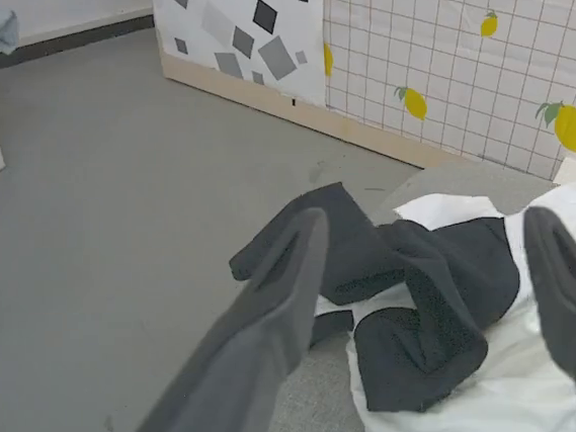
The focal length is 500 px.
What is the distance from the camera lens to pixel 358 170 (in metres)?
1.125

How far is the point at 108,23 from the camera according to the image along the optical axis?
1779 mm

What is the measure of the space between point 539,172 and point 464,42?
299 mm

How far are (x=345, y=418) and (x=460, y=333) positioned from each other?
85 millimetres

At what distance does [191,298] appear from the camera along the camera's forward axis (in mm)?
868

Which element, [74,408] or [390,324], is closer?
[390,324]

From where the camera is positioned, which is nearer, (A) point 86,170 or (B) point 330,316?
(B) point 330,316

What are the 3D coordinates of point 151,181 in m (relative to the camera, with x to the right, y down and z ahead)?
(-0.283, -0.076, 1.141)

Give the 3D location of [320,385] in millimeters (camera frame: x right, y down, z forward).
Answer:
(19, 98, 293)

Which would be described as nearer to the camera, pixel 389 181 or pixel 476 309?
pixel 476 309

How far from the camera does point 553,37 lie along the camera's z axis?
0.771 m

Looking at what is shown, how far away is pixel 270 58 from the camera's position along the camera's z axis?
1.204m

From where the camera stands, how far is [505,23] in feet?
2.659

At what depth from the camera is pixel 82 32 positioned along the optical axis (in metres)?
1.742

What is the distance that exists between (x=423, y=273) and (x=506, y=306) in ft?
0.178

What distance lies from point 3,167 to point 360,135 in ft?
2.564

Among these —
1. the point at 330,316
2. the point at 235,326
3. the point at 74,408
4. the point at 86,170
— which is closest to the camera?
the point at 235,326

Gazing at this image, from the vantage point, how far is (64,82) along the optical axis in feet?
5.160

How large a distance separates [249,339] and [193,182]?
42.19 inches

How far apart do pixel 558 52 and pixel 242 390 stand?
903mm

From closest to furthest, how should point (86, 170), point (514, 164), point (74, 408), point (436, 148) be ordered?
point (74, 408) < point (514, 164) < point (436, 148) < point (86, 170)

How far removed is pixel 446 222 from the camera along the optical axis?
32.0 cm

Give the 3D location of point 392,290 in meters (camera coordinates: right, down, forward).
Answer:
(0.055, 0.040, 0.260)
